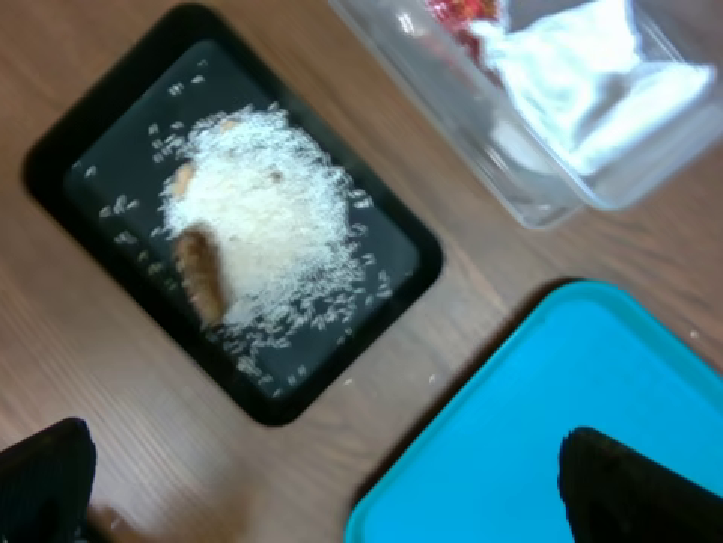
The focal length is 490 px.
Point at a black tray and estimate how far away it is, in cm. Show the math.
Position in the image: (95, 172)
Edges: (100, 82), (364, 346)
Span in pixels = √((364 − 100)² + (346 − 82)²) = 373 px
Physical span ≈ 28.8 cm
Depth = focal length × physical span / span in pixels = 490 × 28.8 / 373 = 37.8 cm
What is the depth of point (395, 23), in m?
0.347
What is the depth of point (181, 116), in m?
0.378
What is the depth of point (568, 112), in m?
0.344
